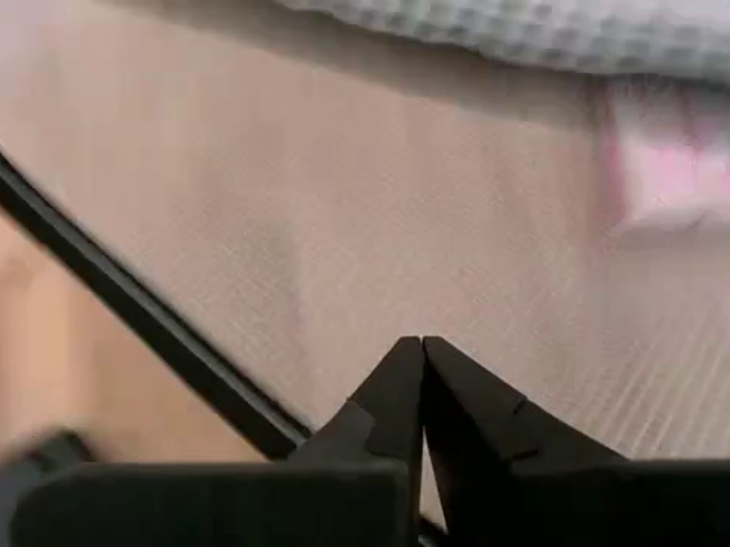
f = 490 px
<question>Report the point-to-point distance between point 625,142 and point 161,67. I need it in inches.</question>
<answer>6.9 inches</answer>
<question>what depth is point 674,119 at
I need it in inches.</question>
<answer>6.4 inches</answer>
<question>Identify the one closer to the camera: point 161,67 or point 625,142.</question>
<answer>point 625,142</answer>
